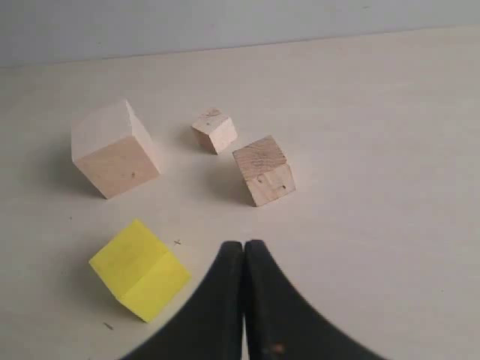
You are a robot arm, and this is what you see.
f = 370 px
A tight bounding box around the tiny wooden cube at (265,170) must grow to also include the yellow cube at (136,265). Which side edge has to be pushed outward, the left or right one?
Left.
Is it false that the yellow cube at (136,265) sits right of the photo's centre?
Yes.
